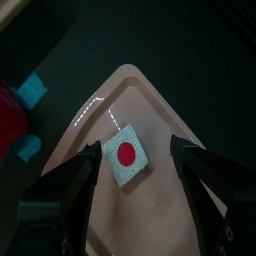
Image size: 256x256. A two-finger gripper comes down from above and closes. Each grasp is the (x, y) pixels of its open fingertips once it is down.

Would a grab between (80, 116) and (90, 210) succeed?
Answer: No

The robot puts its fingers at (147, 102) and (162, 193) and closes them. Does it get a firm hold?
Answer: No

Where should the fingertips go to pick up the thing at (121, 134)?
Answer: [[101, 174], [145, 137]]

